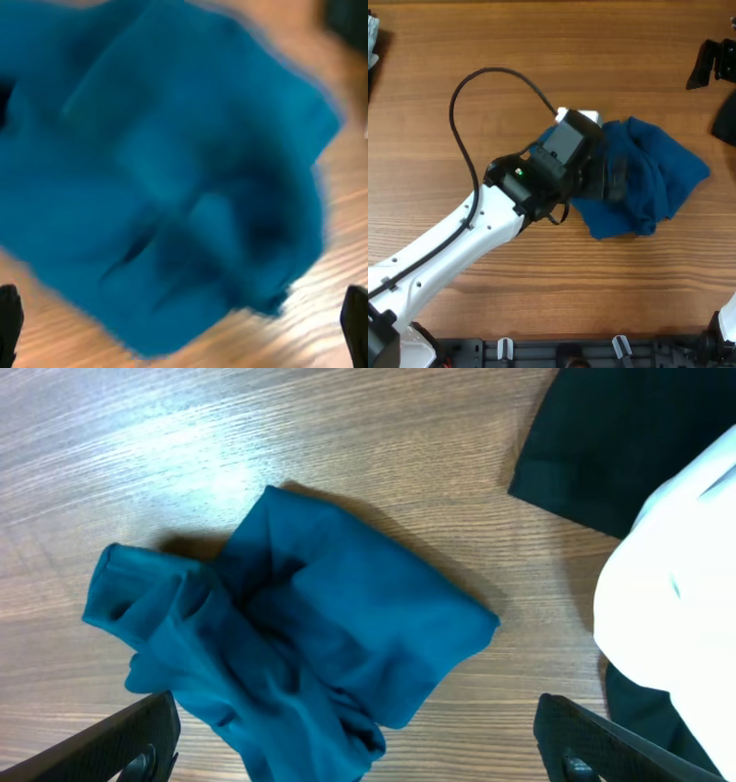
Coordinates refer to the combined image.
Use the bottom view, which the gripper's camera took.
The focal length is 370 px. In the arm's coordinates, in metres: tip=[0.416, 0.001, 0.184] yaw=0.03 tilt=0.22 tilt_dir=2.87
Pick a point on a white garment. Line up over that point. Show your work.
White garment: pixel (679, 575)
Spot straight below the gripper: (420, 529)
Gap right in the picture: about 0.146 m
Gap up in the picture: about -0.005 m
Picture right, in the arm's axes = (cos(yaw), sin(yaw)) = (cos(0.03), sin(0.03)) = (1.000, 0.030)
Picture up, in the arm's axes = (-sin(yaw), cos(yaw)) = (-0.030, 1.000)
Move = gap right * picture right + gap up * picture up = 0.146 * (1.000, 0.030) + (-0.005) * (-0.030, 1.000) = (0.146, -0.001) m
Goal = tip + move = (0.416, 0.001) + (0.146, -0.001) = (0.562, 0.000) m
Distance to move = sqrt(0.146^2 + (-0.001)^2) = 0.146 m
Lined up before moving (within 0.02 m)? 0.146 >= 0.02, so no
